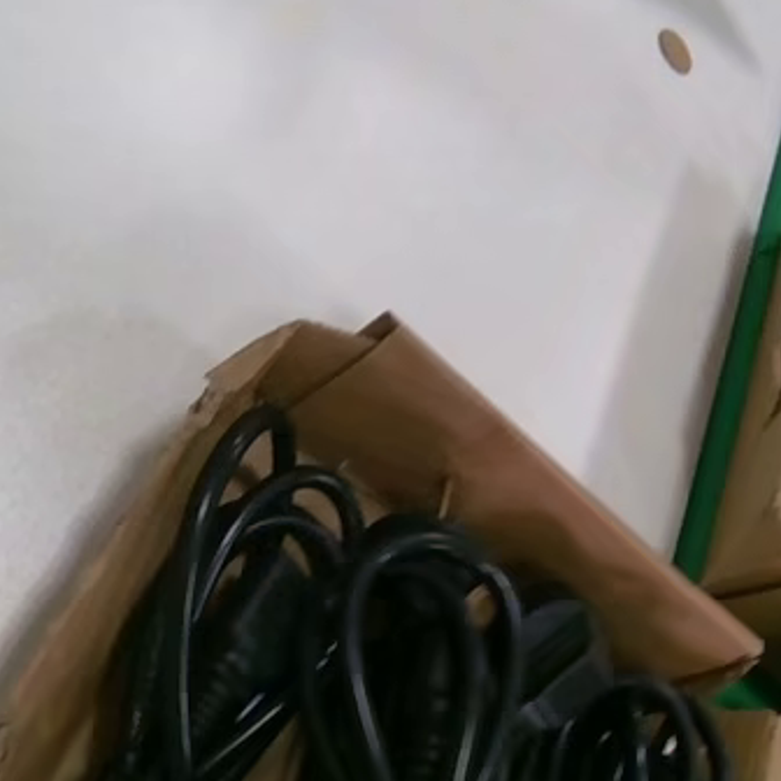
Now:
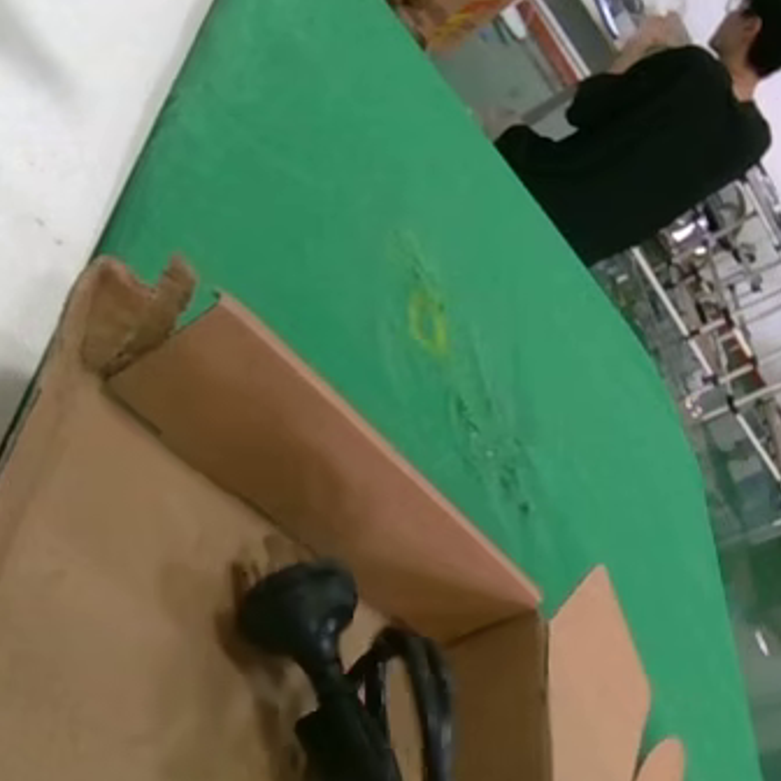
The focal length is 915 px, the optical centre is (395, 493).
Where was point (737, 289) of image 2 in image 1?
out of view
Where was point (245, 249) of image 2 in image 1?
out of view
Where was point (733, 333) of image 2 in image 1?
out of view
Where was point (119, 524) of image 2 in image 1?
out of view
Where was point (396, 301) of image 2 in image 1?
out of view
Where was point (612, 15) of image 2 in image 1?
out of view
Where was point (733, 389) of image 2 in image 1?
out of view
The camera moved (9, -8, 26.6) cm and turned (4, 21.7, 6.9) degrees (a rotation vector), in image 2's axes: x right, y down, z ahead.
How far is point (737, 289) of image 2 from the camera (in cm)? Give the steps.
In image 1: out of view, so can't triangulate
Depth by eye ≈ 447.1 cm
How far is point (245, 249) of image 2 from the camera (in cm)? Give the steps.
In image 1: out of view, so can't triangulate
Depth by eye ≈ 38.0 cm
